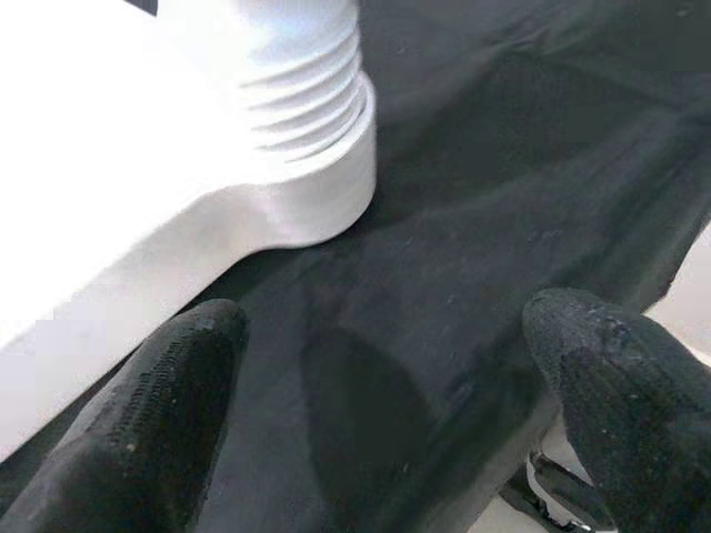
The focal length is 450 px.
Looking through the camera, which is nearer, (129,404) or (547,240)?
(129,404)

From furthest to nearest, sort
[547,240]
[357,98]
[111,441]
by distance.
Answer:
[547,240]
[357,98]
[111,441]

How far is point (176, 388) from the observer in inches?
2.71

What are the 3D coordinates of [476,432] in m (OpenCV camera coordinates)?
(0.039, 0.056, 0.152)

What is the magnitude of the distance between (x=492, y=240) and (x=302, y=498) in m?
0.118

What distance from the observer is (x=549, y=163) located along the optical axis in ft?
0.674

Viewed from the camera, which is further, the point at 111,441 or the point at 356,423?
the point at 356,423

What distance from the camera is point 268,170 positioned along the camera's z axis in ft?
0.442

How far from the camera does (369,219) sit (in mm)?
191

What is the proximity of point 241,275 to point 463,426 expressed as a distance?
9.8 centimetres

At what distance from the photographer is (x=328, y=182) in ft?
0.484

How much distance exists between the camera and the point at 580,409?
0.263 feet

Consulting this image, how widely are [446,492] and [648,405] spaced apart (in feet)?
0.319

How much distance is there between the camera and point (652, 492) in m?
0.064

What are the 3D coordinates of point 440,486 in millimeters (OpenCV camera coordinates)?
(26, 71, 146)

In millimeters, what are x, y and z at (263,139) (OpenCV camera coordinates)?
(-26, -35, 124)

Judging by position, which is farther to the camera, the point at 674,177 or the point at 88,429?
the point at 674,177

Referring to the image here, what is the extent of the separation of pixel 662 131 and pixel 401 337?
0.164 metres

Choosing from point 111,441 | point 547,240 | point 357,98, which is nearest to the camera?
point 111,441

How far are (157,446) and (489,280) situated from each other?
13.8cm

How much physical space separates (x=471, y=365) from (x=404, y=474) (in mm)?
43

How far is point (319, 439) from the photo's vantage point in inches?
5.87

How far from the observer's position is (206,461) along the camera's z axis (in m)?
0.075
